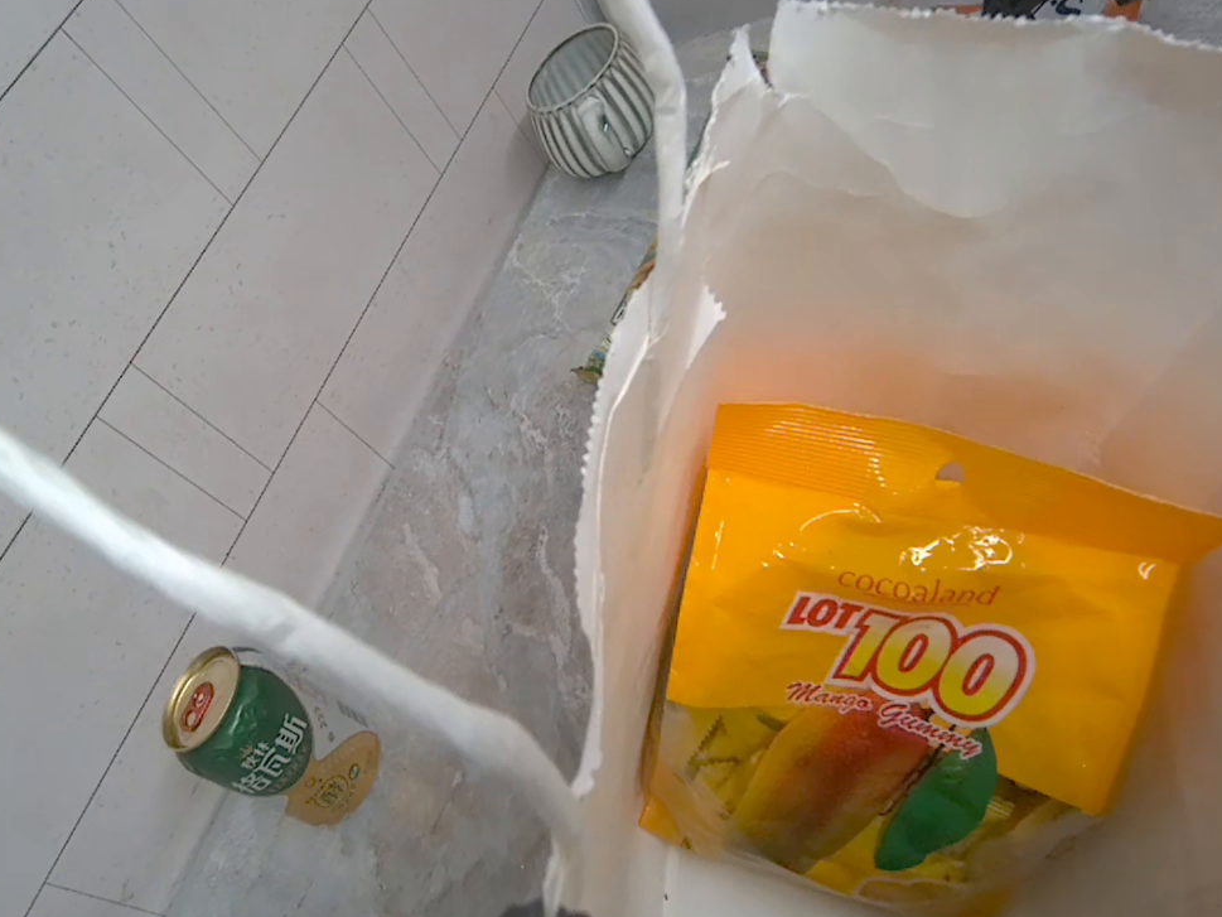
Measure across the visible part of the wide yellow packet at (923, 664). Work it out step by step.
Physical span ≈ 13.1 cm
Opposite edges: (853, 895), (990, 448)
Apparent span = √((990 - 853)² + (895 - 448)²) = 468 px
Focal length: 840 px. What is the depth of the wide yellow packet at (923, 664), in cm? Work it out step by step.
Distance from the camera = focal length · physical span / apparent span = 840 · 13.1 / 468 = 23.5 cm
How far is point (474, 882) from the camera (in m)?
0.435
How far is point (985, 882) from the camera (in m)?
0.249
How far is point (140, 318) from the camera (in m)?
0.536
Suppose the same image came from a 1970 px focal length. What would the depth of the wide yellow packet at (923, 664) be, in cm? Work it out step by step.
Distance from the camera = focal length · physical span / apparent span = 1970 · 13.1 / 468 = 55.1 cm
